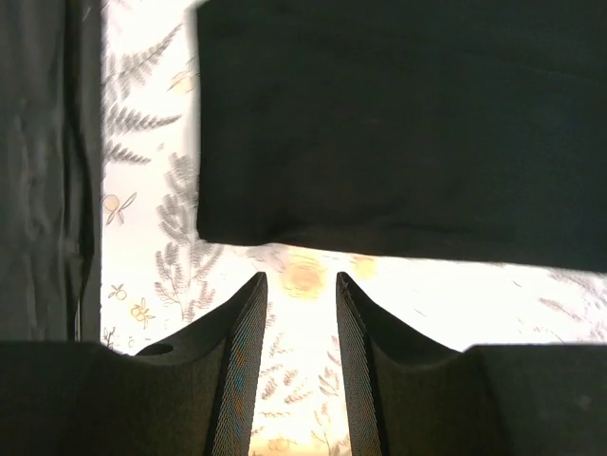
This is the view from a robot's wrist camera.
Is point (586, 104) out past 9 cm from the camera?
yes
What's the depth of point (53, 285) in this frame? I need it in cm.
20.1 cm
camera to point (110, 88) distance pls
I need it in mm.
184 mm
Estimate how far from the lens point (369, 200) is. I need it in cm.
21.8 cm
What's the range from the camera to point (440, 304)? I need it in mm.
244 mm
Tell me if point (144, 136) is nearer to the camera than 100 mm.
no
